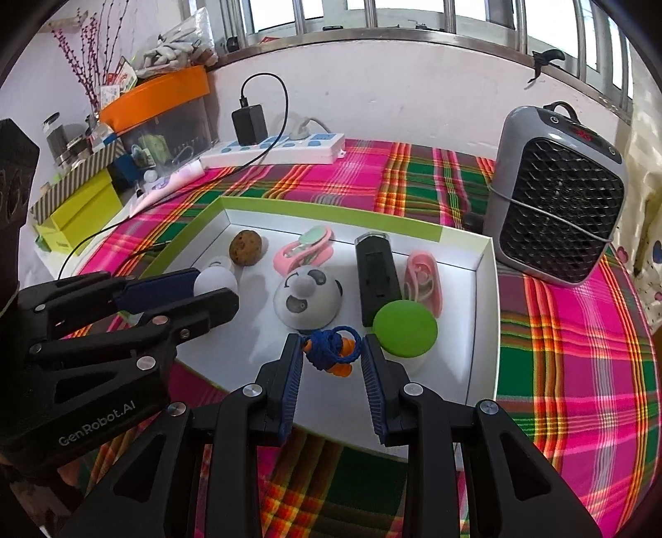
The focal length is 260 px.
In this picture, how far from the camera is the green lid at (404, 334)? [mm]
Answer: 119 mm
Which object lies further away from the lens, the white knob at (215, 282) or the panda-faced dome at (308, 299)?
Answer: The panda-faced dome
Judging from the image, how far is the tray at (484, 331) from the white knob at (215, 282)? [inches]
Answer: 6 in
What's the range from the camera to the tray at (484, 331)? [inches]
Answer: 5 in
